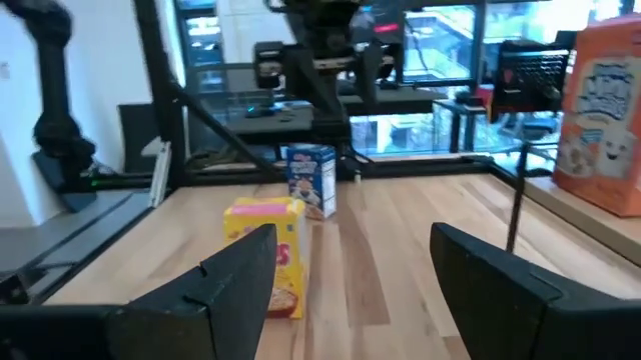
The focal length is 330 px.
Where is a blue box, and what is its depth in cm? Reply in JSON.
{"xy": [311, 180], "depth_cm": 54.9}
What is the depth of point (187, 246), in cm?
50.0
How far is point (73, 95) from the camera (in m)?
3.082
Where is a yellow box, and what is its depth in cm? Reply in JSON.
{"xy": [290, 236], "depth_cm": 31.5}
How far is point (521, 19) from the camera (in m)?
3.466
